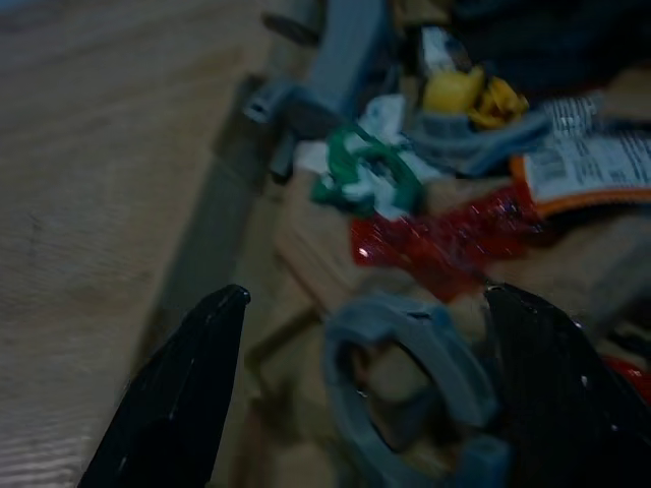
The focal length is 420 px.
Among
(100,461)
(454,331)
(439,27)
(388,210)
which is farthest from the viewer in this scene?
(439,27)

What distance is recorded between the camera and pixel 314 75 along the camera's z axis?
0.196 meters

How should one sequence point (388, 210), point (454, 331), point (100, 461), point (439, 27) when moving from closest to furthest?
point (100, 461)
point (454, 331)
point (388, 210)
point (439, 27)

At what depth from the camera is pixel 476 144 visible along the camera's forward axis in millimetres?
163

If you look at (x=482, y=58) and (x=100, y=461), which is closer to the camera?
(x=100, y=461)

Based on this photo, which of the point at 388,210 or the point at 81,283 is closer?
the point at 388,210

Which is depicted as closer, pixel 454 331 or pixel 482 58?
pixel 454 331

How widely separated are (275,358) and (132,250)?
0.396 feet

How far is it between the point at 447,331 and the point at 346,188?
0.254 feet

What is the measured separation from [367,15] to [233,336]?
0.574 feet

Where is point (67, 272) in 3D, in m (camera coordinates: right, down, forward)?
(-0.147, 0.017, 0.227)

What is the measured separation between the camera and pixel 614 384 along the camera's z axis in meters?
0.069

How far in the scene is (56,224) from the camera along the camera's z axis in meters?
0.252

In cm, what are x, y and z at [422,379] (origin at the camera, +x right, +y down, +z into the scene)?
(2.6, 3.9, 11.8)

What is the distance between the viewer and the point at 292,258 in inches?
6.45

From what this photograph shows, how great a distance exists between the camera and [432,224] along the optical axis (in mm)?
147

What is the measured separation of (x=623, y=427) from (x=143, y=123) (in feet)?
1.017

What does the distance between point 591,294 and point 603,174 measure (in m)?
0.045

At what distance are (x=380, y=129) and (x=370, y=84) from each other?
29 millimetres

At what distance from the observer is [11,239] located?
253mm

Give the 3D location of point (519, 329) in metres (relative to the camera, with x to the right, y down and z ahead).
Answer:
(0.041, 0.019, 0.090)

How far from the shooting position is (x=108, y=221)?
0.243 metres

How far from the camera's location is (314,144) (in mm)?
194
